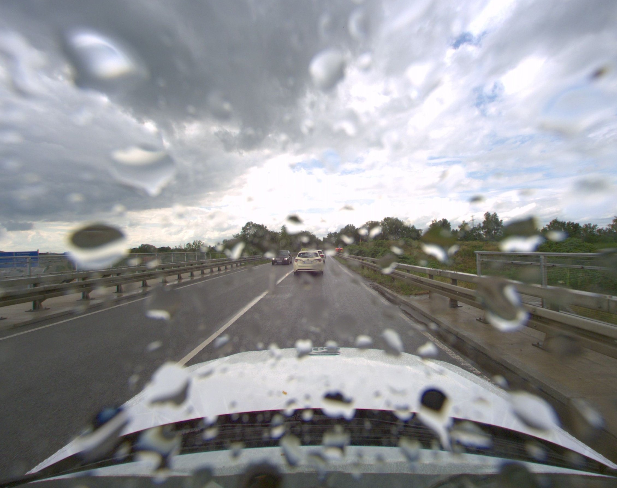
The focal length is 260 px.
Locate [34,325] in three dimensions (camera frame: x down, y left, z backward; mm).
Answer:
(1678, 5665, -5637)

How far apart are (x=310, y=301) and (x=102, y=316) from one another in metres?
5.10

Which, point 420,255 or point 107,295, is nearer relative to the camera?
point 107,295

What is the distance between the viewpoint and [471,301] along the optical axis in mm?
4909

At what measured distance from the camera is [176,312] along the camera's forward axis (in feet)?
21.7

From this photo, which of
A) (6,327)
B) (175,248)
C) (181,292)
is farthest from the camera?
(175,248)

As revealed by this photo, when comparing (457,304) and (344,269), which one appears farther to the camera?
(344,269)

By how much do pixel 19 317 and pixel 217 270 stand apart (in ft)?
42.6

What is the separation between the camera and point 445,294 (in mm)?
5916

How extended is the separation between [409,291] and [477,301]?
3872 mm

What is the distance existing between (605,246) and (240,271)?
350 feet

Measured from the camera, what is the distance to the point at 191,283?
12683 mm

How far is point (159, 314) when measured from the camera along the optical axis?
6445mm

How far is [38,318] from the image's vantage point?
19.7 feet

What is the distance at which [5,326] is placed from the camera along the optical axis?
531cm

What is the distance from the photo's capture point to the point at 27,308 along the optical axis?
22.7 feet

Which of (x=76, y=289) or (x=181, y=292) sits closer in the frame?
(x=76, y=289)

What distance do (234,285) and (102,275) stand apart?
182 inches

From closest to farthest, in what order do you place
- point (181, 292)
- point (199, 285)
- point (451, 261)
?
point (181, 292), point (199, 285), point (451, 261)

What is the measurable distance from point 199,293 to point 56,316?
382 centimetres

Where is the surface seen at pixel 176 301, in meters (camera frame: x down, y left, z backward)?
(1.71, 3.97, -8.08)

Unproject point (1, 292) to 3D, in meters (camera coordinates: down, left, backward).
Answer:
(1.06, 6.79, -6.05)

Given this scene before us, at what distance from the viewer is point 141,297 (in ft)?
28.8
